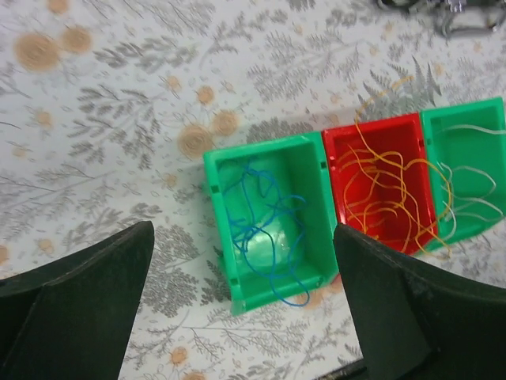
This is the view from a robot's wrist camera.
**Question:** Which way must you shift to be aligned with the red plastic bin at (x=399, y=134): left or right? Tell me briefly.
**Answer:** Right, that's it.

